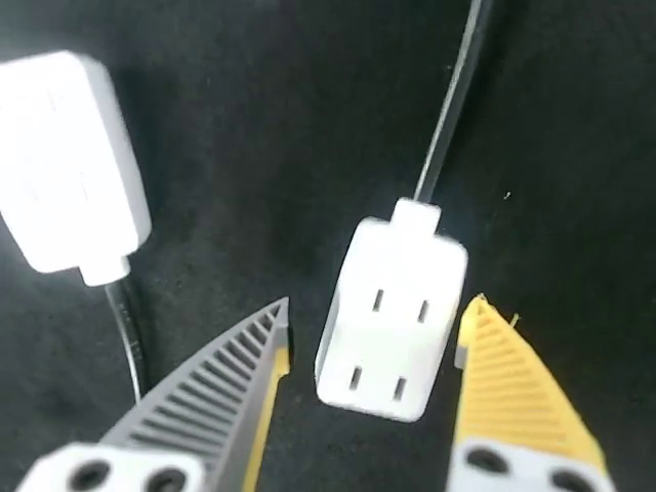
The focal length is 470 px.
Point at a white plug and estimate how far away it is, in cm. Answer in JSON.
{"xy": [402, 276], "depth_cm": 11.6}
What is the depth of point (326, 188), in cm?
13.4
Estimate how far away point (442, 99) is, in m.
0.129
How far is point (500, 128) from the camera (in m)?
0.130
